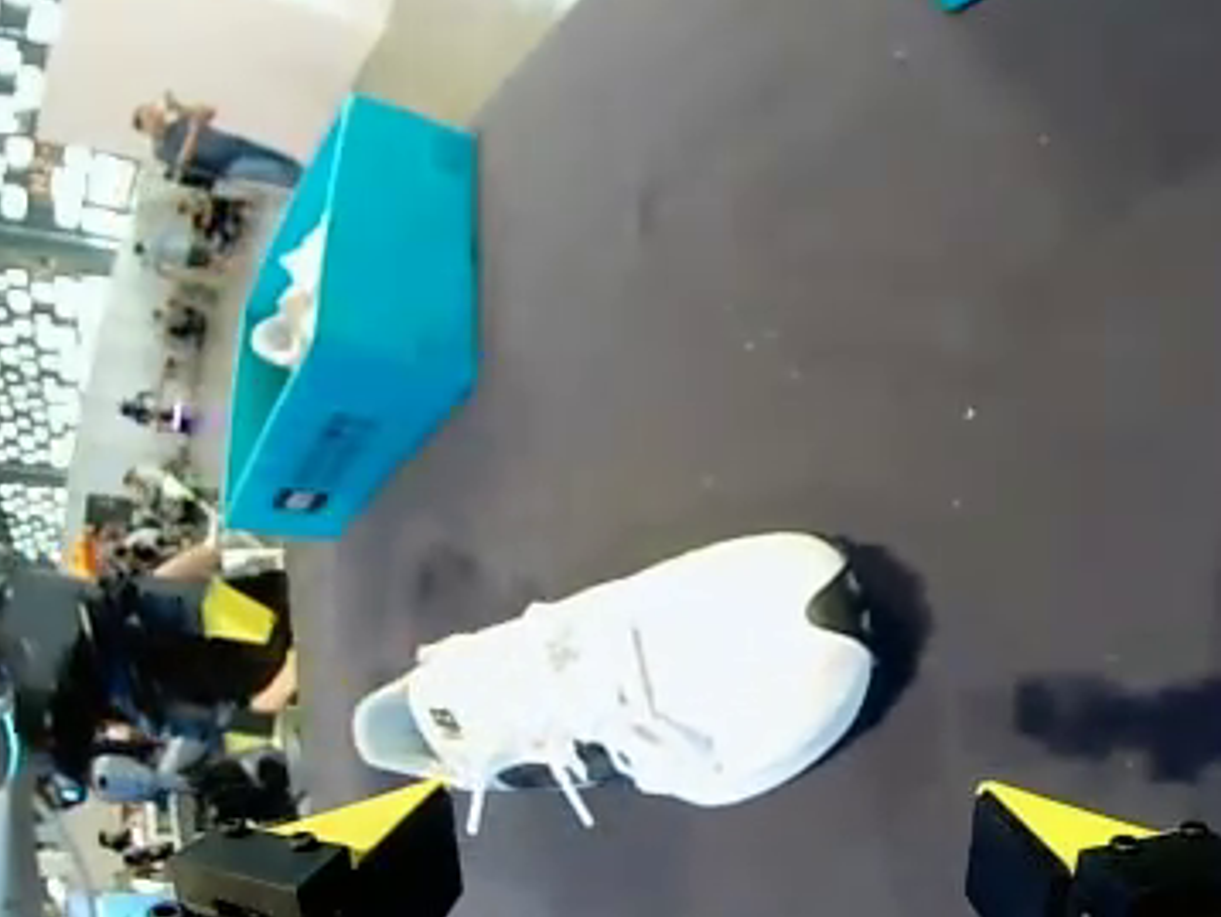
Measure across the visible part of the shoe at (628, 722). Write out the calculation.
True size ≈ 8.7 cm
Opposite edges: (582, 593), (653, 792)
Size in pixels = √((653 − 582)² + (792 − 593)²) = 211 px
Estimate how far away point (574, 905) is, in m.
0.403
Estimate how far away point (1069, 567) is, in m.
0.231
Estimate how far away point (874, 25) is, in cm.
29.8
